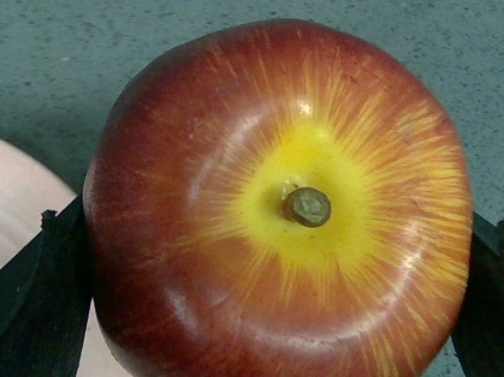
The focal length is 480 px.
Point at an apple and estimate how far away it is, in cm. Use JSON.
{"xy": [278, 201], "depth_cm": 7.6}
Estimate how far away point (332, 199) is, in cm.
7.6
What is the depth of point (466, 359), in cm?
8.8
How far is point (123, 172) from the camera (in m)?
0.078
